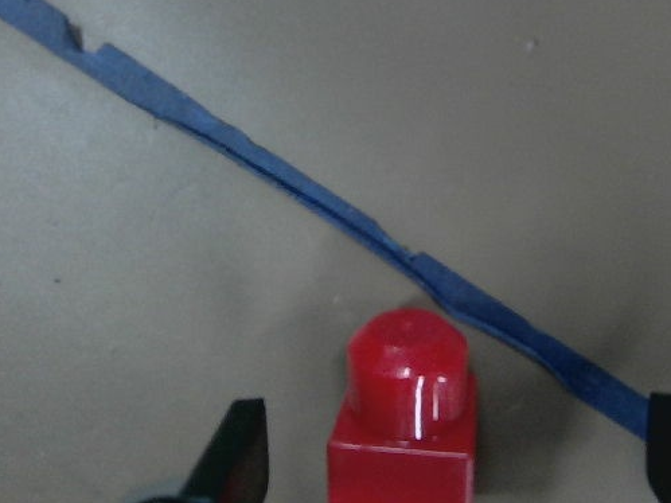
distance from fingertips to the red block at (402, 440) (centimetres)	3.1
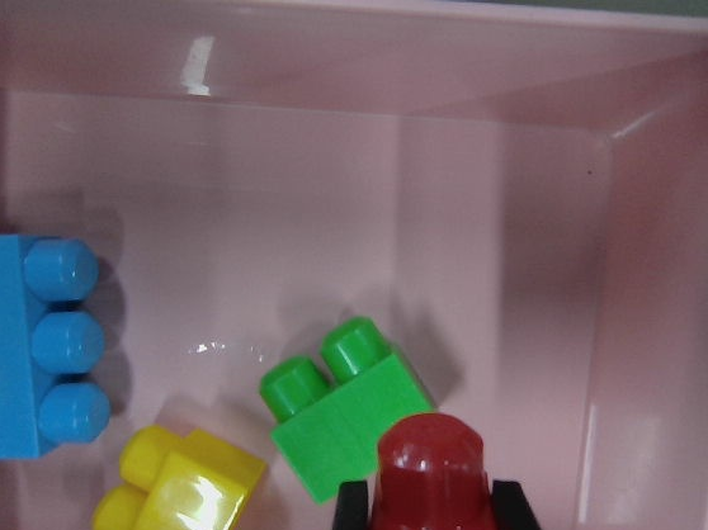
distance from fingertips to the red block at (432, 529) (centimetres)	2.2
